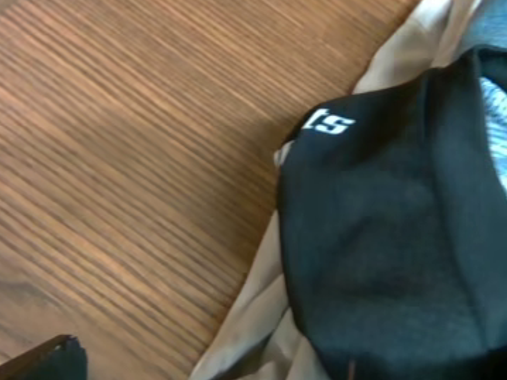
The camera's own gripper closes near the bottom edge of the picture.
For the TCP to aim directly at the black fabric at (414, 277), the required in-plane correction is 25mm right and 13mm up.
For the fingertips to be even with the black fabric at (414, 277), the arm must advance 12mm.
